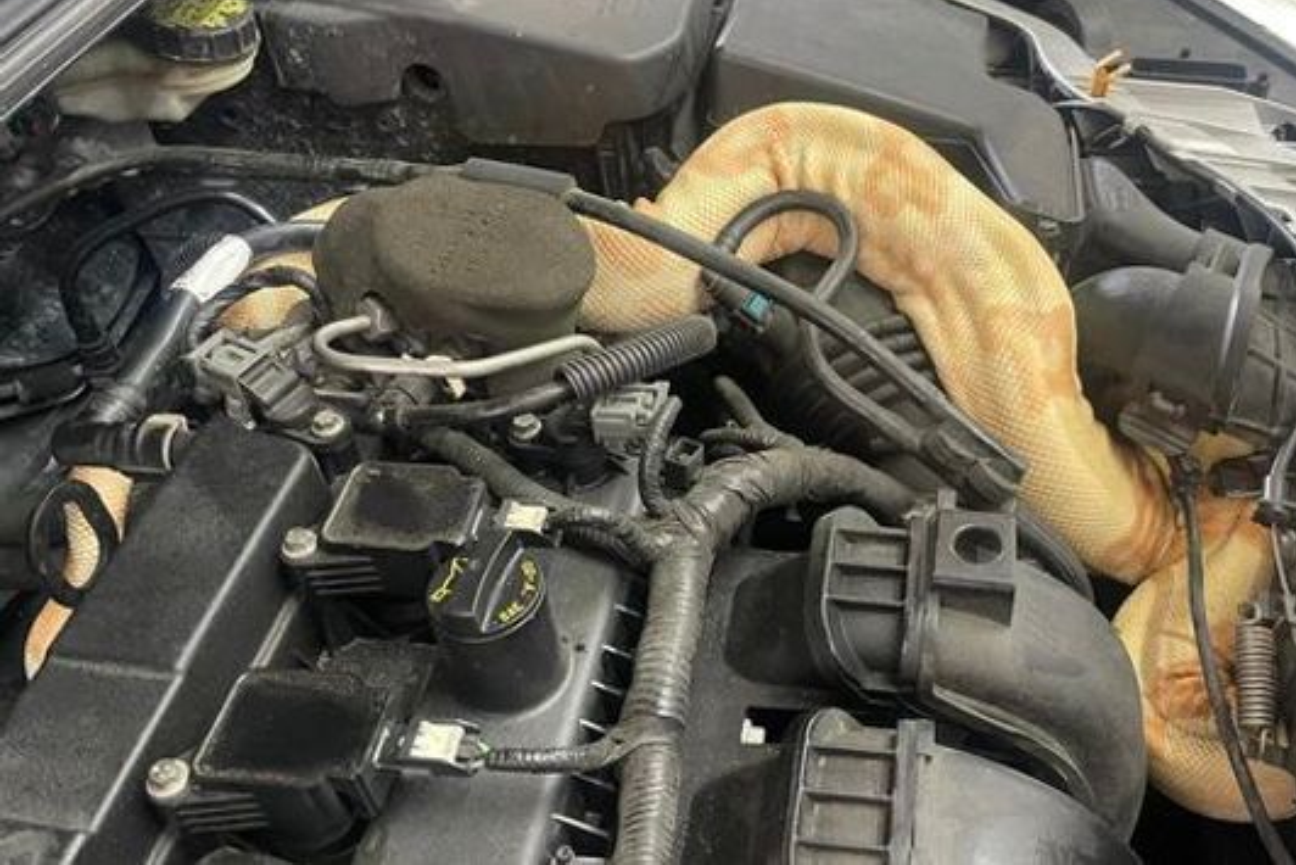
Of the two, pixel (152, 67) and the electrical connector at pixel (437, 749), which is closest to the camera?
The electrical connector at pixel (437, 749).

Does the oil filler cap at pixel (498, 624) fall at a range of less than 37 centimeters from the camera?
No.

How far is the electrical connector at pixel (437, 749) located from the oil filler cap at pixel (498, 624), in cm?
6.2 centimeters.

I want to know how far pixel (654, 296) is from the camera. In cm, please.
100.9 centimeters.

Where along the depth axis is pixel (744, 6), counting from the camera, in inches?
46.2 inches.

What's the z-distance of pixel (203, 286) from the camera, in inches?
35.6 inches.

